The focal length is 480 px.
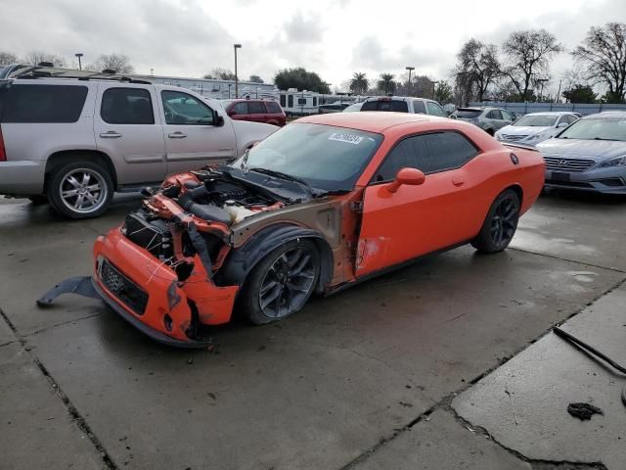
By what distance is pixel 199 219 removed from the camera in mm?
3215

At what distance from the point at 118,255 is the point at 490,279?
11.0 feet

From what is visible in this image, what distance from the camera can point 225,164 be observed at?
485 centimetres

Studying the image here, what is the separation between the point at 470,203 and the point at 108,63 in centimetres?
5790

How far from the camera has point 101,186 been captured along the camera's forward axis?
6.43 metres

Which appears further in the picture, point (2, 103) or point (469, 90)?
point (469, 90)

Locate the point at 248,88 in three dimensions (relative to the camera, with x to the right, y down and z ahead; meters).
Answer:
(-5.18, -11.82, 38.47)

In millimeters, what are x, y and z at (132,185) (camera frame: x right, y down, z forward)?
(-2558, -700, 6746)

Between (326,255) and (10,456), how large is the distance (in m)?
2.24

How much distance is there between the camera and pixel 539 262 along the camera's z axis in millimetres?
5137

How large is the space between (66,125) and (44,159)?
515 mm

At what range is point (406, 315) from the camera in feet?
12.5

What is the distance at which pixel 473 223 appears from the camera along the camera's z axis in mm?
4770

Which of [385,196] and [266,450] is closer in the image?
[266,450]

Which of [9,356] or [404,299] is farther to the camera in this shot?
[404,299]

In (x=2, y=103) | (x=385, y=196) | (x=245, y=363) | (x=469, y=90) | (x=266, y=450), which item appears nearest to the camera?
(x=266, y=450)

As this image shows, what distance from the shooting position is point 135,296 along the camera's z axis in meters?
3.18

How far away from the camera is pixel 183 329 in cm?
294

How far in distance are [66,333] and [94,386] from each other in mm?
772

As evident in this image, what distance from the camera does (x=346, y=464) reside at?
2277mm

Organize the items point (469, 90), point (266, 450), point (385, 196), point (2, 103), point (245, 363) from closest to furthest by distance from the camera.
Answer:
point (266, 450)
point (245, 363)
point (385, 196)
point (2, 103)
point (469, 90)

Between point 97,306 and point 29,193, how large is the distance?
9.85 feet

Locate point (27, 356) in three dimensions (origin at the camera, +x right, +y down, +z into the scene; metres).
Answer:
(-1.84, 0.79, 3.08)
